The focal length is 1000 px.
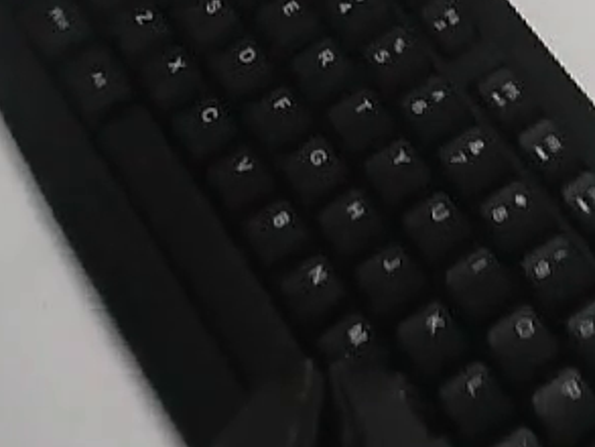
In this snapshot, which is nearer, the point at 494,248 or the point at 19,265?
the point at 494,248

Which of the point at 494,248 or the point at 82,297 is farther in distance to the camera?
the point at 82,297

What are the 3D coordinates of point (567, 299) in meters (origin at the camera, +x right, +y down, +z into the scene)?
(0.073, 0.021, 0.271)

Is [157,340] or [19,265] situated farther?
[19,265]

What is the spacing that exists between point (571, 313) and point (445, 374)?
38 millimetres

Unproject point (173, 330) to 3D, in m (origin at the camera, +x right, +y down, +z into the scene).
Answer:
(-0.034, 0.030, 0.278)

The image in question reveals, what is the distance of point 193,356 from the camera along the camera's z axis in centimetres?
27.6

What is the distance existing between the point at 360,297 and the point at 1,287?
108 mm

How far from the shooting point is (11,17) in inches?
12.19

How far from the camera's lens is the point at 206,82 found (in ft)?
0.97

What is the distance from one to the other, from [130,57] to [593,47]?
0.472ft

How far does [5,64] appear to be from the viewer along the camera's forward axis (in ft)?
1.01

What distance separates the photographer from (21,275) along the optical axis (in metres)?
0.30

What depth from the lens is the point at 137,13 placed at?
302 millimetres

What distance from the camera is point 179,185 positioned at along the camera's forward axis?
28.6 centimetres

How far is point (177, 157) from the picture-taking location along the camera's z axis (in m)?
0.29

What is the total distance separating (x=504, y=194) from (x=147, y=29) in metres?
0.12

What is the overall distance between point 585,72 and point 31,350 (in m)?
0.19

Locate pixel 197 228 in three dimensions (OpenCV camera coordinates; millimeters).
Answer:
(-28, 1, 282)

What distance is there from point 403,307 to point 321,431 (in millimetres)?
176

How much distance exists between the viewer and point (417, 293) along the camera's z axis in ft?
0.89
